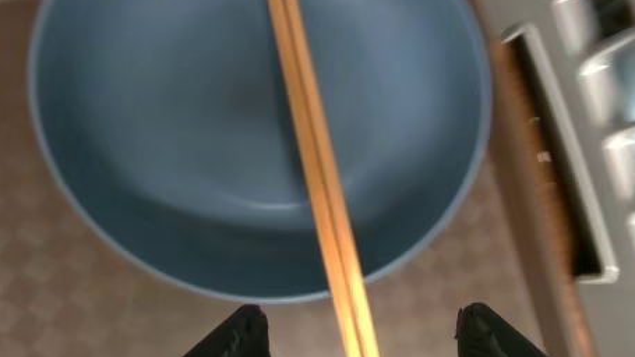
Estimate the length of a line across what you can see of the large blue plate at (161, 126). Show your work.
Actual size ≈ 19.8 cm
Edges: (32, 109), (490, 109)
Size in the image = 490 - 32 = 458 px
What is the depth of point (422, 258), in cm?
25.2
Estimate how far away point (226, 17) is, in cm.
24.7
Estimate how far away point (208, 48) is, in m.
0.243
